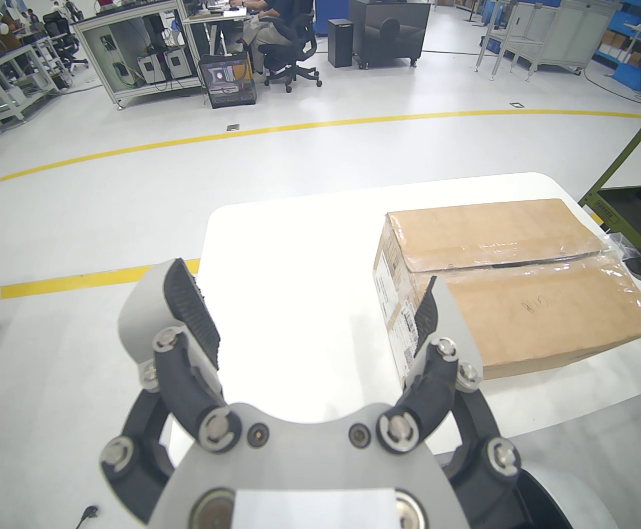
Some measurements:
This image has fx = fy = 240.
1. The box at (507,281) is how far from the camera, in metres? Answer in a sentence.
The camera is 0.30 metres from the box at (507,281).
2. From the camera's point of view, is the spot at (145,74) more than 1.4 metres away? True or false?
True.
3. depth from camera for the spot at (478,77)
In metres, please. Tell me briefly.
About 2.79 metres from the camera.
4. Q: distance between the spot at (333,328) and the box at (507,281), in metres? Tell me briefly.
About 0.27 metres.
5. What is the distance between the camera and the spot at (543,384), in metres? Answer in a sentence.
I'd say 0.36 metres.
